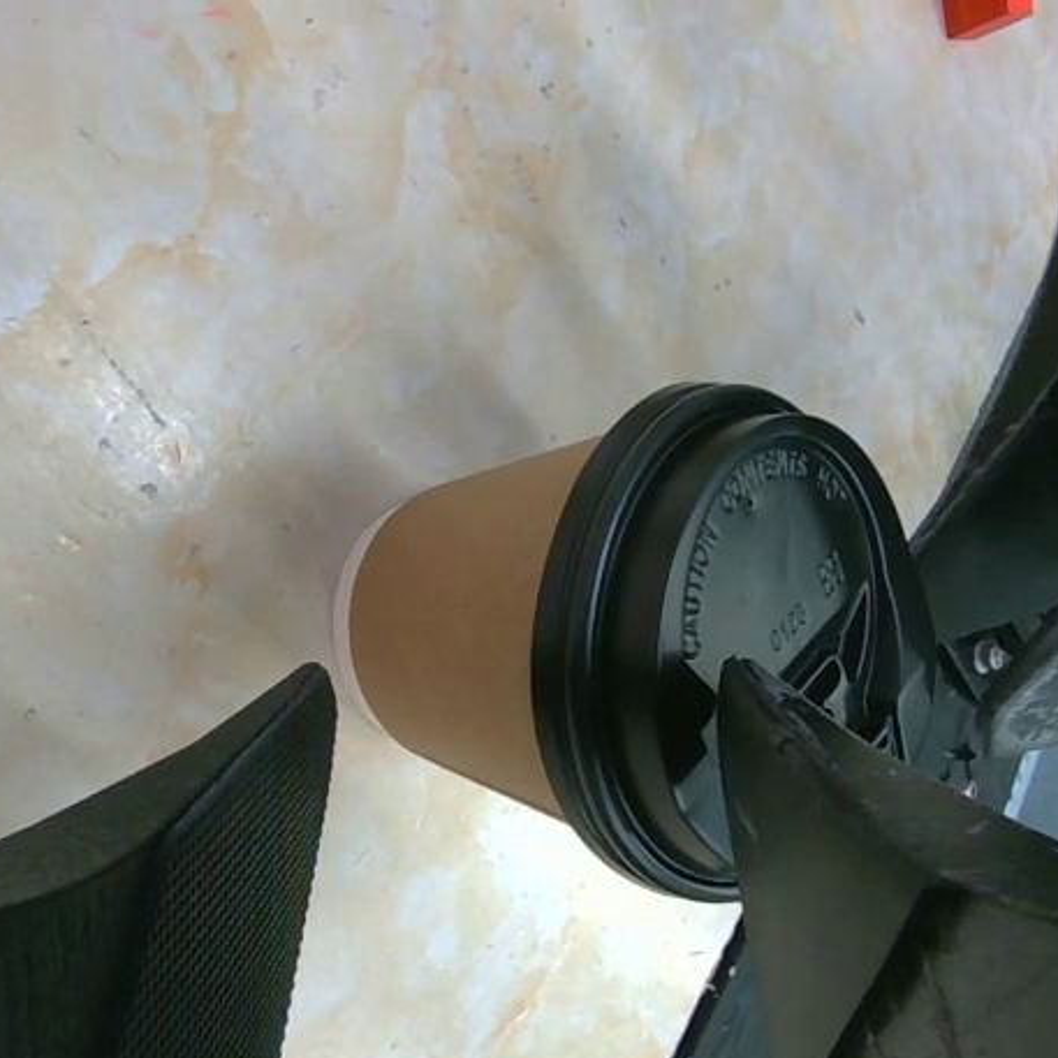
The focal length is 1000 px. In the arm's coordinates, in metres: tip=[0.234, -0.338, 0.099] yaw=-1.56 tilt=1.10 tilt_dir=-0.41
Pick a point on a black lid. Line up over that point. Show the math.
Black lid: at (730, 538)
Going straight down, the gripper lands at: (525, 685)
Gap right in the image ≈ 0.025 m
Gap up in the image ≈ 0.023 m
Image right, in the arm's axes = (cos(yaw), sin(yaw)) = (cos(-1.56), sin(-1.56)) = (0.011, -1.000)
Image up, in the arm's axes = (-sin(yaw), cos(yaw)) = (1.000, 0.011)
Move = gap right × image right + gap up × image up = 0.025 × (0.011, -1.000) + 0.023 × (1.000, 0.011) = (0.023, -0.025) m
Target = tip + move = (0.234, -0.338) + (0.023, -0.025) = (0.257, -0.363) m
Length of the move = √(0.023² + (-0.025)²) = 0.034 m
Lined up already (within 0.02 m)? 0.034 ≥ 0.02, so no
